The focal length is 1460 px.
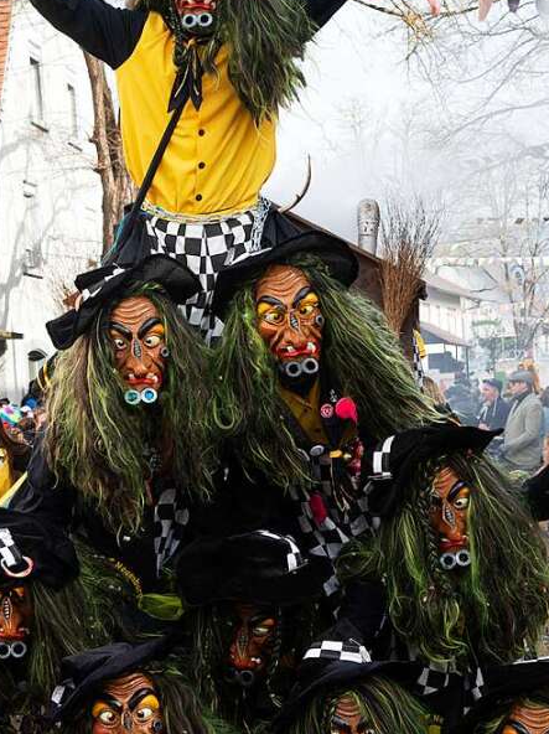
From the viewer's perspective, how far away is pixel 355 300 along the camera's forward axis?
401 centimetres

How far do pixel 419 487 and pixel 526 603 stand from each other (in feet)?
1.35

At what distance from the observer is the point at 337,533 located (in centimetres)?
414

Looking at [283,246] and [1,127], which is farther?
[1,127]

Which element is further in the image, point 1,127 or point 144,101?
point 1,127

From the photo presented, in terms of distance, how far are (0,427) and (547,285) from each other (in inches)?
1311

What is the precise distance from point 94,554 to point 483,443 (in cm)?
111

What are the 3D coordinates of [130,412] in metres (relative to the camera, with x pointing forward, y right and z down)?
(3.78, -0.37, 0.12)

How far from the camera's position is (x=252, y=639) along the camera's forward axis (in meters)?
3.92

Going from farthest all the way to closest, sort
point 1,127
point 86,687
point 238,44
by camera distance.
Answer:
point 1,127 > point 238,44 > point 86,687

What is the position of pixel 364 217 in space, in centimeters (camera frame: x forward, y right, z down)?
(1323, 82, -134)

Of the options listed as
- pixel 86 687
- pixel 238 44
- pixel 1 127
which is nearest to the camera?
pixel 86 687

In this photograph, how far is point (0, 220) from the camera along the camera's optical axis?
2114cm

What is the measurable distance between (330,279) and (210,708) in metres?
1.19

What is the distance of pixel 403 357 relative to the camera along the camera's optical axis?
4120 millimetres

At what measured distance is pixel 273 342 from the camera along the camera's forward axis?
12.6 ft

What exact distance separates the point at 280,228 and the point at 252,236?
0.42ft

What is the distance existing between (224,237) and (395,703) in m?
1.42

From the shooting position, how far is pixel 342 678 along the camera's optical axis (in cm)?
354

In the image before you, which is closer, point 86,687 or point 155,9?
point 86,687

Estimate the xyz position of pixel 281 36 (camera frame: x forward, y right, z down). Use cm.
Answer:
(418, 2, -94)

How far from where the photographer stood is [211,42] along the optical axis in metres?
4.21

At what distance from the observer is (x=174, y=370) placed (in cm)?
379
